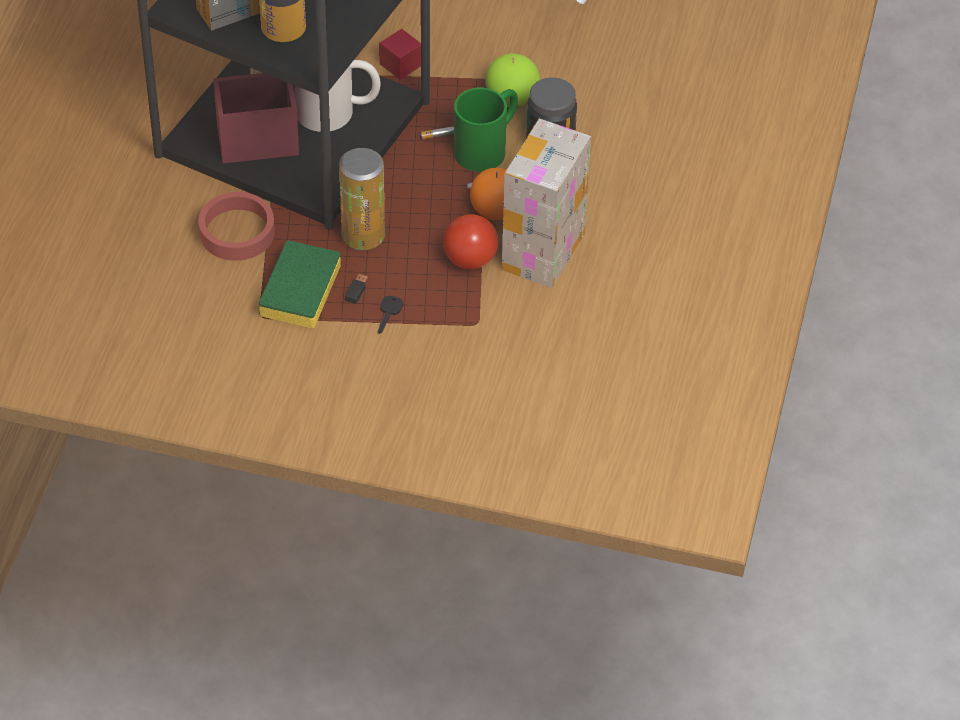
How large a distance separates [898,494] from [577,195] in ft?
3.413

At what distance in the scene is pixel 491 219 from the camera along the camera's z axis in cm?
343.9

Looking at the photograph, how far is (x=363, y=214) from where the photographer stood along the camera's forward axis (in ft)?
11.041

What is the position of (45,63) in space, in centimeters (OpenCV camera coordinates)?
(-56.3, -38.4, 361.9)

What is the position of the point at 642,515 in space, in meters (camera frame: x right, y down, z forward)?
(0.185, 0.177, 3.176)

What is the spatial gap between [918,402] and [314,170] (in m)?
1.219

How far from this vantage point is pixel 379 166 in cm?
332.8

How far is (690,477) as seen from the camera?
3.211 m

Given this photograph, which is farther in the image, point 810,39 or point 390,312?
point 810,39

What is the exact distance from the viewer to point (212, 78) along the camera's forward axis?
3606 millimetres

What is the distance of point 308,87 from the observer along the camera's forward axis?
3272 millimetres

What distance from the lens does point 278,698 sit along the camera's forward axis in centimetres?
392.4

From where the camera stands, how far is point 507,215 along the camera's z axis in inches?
130.91

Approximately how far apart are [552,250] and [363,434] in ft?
1.062

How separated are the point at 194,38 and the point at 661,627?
1195mm

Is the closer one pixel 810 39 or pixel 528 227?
pixel 528 227

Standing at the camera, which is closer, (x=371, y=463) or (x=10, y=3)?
(x=371, y=463)
